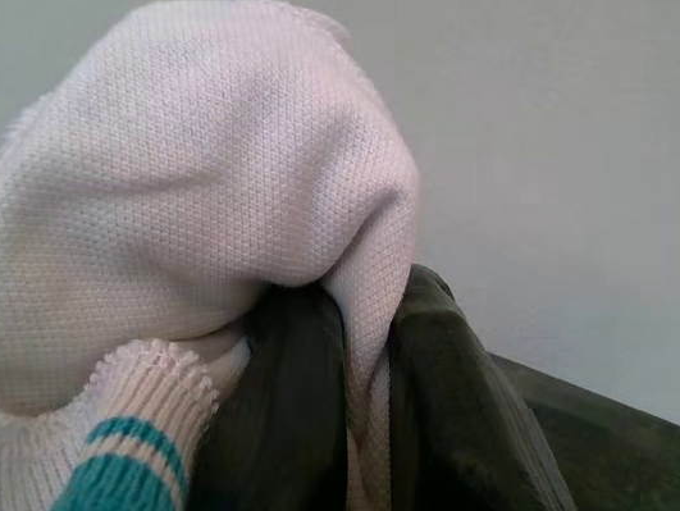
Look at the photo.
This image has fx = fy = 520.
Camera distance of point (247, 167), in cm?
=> 7 centimetres
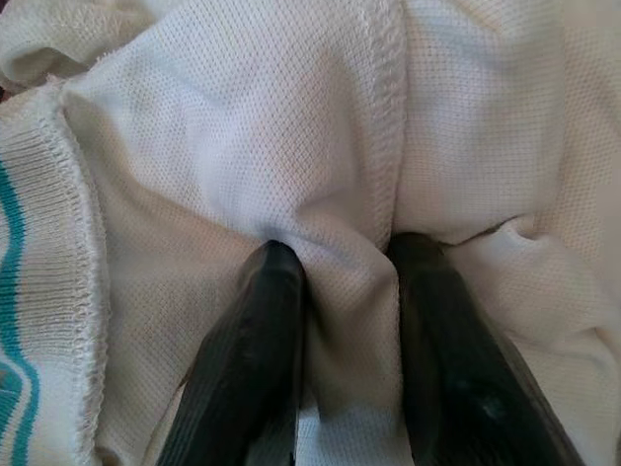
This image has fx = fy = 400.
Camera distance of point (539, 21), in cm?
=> 7 centimetres
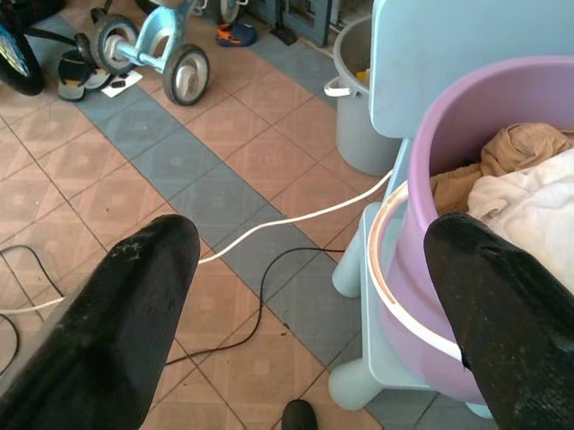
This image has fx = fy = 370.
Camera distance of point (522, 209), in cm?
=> 30 centimetres
